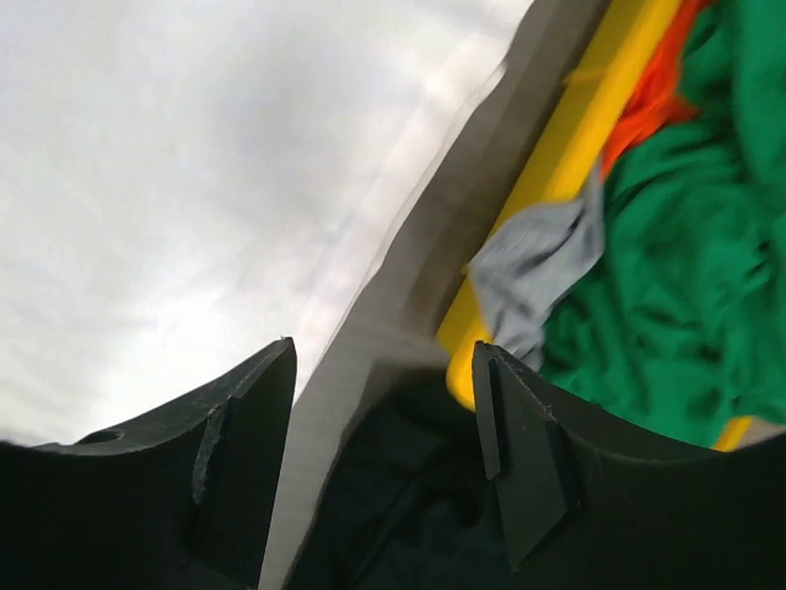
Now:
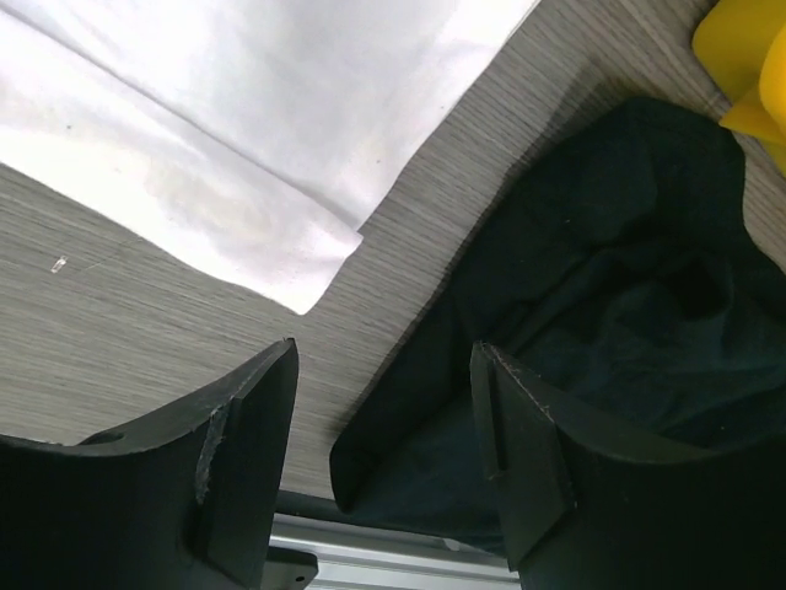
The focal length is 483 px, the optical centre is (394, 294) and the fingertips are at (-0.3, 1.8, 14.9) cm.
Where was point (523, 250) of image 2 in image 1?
[362, 485]
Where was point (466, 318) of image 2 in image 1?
[335, 539]
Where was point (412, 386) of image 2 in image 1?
out of view
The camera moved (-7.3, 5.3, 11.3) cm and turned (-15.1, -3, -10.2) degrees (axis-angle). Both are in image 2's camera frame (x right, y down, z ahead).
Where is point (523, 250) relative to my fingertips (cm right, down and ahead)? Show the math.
Match in image 1: (362, 485)
Lens distortion: small
Corrected for the turn = (362, 485) rotated by (15.1, 3, 10.2) degrees = (368, 343)
Disparity in x = 368 - 523 = -155 px
Pixels from centre = 368 - 394 = -26 px
Depth = (focal length * move right - pixels from centre * move ahead) / disparity = (483 * (-7.3) - (-26) * 11.3) / (-155) = (-3525.9 - (-293.8)) / (-155) = -3232.1 / (-155) = 20.9 cm
Right of the camera = (x - centre x) * depth / focal length = (523 - 394) * 20.9 / 483 = 5.6 cm
Down from the camera = (y - centre y) * depth / focal length = (250 - 294) * 20.9 / 483 = -1.9 cm
From the fingertips = (right, down, depth) - fingertips = (5.6, -1.9, 20.9) - (-0.3, 1.8, 14.9) = (5.9, -3.7, 6.0) cm
Between the fingers? no
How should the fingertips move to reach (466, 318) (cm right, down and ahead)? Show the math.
Match in image 1: (335, 539)
Lens distortion: small
Corrected for the turn = (335, 539) rotated by (15.1, 3, 10.2) degrees = (337, 384)
Disparity in x = 337 - 466 = -129 px
Pixels from centre = 337 - 394 = -57 px
Depth = (focal length * move right - pixels from centre * move ahead) / disparity = (483 * (-7.3) - (-57) * 11.3) / (-129) = (-3525.9 - (-644.1)) / (-129) = -2881.8 / (-129) = 22.3 cm
Right of the camera = (x - centre x) * depth / focal length = (466 - 394) * 22.3 / 483 = 3.3 cm
Down from the camera = (y - centre y) * depth / focal length = (318 - 294) * 22.3 / 483 = 1.1 cm
From the fingertips = (right, down, depth) - fingertips = (3.3, 1.1, 22.3) - (-0.3, 1.8, 14.9) = (3.6, -0.7, 7.4) cm
Between the fingers? no
